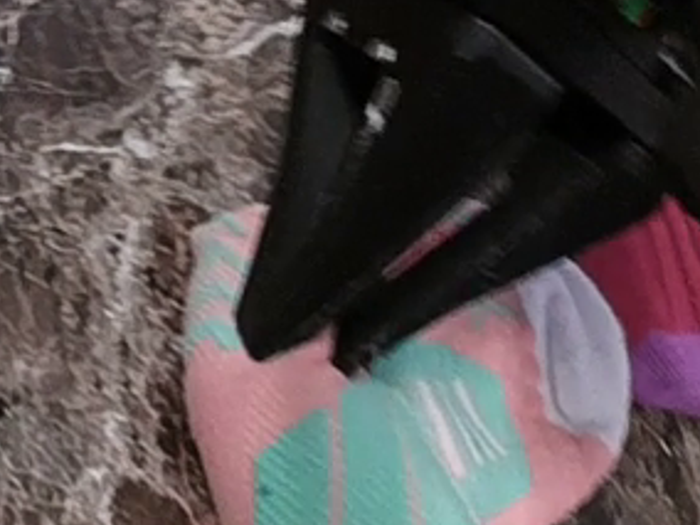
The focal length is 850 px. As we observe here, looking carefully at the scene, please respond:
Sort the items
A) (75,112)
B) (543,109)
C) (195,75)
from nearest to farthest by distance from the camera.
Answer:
(543,109), (75,112), (195,75)

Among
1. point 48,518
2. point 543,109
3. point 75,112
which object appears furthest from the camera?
point 75,112

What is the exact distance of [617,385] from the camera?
0.723 feet

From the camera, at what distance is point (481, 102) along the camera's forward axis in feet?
0.403

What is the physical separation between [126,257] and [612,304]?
147mm

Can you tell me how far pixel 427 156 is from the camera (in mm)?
131

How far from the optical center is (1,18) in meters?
0.197

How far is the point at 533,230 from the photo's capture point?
0.145m

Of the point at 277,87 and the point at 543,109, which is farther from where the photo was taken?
the point at 277,87

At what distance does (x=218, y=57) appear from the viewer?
0.226m

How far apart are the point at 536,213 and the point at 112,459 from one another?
98 millimetres

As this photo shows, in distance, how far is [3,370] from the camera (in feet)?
0.539

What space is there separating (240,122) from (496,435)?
0.104m

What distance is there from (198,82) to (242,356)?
3.54 inches

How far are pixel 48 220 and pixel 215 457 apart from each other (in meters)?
0.069

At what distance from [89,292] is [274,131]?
2.81 inches

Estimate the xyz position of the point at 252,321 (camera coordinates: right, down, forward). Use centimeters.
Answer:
(-1.9, 1.1, 16.1)

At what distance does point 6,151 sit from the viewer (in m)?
0.184

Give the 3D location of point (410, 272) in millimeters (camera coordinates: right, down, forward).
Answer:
(11, 2, 155)

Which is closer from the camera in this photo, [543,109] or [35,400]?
[543,109]

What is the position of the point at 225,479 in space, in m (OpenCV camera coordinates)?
(-0.022, 0.040, 0.152)

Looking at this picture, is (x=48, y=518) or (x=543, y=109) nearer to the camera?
(x=543, y=109)

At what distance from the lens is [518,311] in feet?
0.705
